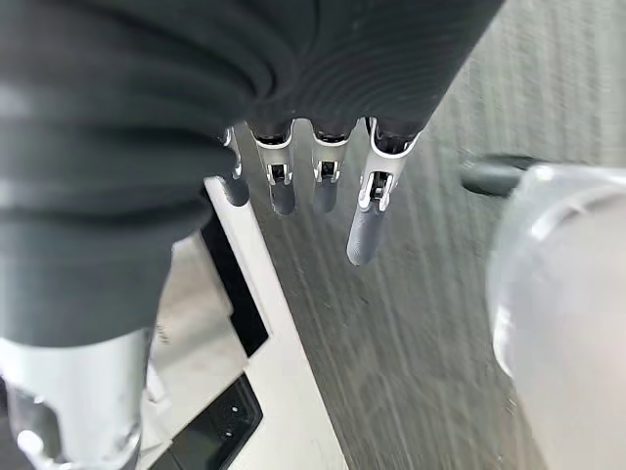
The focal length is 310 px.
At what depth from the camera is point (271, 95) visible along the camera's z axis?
0.068 m

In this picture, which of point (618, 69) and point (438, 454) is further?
point (438, 454)

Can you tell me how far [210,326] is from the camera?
0.520 meters

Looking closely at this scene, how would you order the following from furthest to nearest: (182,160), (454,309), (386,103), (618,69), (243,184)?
(454,309) → (618,69) → (243,184) → (386,103) → (182,160)

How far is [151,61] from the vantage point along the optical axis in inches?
1.75

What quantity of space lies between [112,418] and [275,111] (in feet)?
0.252

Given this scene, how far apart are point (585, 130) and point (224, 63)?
2.133ft

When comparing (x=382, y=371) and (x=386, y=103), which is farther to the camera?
(x=382, y=371)

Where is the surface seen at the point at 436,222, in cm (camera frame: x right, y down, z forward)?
(29.2, -5.7, 65.7)

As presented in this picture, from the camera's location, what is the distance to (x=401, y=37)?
6.0 cm

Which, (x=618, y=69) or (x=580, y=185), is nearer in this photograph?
(x=580, y=185)

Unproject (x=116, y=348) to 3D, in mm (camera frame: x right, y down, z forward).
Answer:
(-34, 19, 59)

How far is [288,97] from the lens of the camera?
0.238ft

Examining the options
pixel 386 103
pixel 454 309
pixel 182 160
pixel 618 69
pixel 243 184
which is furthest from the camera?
pixel 454 309

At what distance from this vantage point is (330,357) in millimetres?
1010

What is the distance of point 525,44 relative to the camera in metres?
0.480

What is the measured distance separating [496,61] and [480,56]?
2.6 cm

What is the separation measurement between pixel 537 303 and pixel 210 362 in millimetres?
449

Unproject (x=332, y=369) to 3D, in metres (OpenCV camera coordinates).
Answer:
(0.112, 0.396, 1.029)

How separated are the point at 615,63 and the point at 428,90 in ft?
1.961

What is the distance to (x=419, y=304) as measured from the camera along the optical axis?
0.759 metres

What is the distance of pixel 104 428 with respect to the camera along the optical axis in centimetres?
6.2

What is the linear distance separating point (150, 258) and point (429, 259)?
2.350ft
